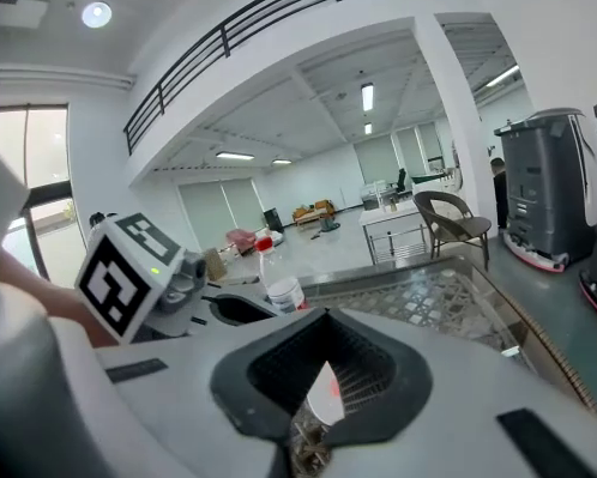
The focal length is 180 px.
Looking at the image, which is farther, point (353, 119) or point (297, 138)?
point (297, 138)

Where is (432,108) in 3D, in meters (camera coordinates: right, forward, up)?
(3.844, 3.597, 3.844)

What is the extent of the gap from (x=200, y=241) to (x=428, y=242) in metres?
4.691

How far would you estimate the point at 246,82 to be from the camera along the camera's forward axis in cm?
153.0

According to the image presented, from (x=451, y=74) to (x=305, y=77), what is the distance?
1.752 metres

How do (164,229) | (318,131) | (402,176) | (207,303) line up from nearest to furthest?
(207,303) → (164,229) → (318,131) → (402,176)

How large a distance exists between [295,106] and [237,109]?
1004mm

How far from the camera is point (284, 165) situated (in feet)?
18.920

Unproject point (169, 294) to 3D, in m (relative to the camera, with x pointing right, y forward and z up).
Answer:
(-0.102, 0.131, -0.045)

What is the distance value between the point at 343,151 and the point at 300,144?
1.356 metres

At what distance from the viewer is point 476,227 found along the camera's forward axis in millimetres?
823

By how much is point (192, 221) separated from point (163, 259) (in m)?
4.803

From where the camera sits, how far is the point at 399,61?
1676mm

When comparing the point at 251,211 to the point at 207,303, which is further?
the point at 251,211

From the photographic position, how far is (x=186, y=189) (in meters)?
4.147

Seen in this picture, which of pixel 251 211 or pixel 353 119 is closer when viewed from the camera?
pixel 353 119

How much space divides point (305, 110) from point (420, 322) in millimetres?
3695

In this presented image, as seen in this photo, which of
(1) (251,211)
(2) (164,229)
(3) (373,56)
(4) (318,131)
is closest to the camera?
(3) (373,56)

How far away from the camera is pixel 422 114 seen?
3867 millimetres

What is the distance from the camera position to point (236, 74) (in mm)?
1505

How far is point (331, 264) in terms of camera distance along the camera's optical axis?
292.9cm

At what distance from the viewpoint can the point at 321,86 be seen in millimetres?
2240

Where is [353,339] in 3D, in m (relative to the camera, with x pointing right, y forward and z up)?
(0.027, 0.087, -0.053)
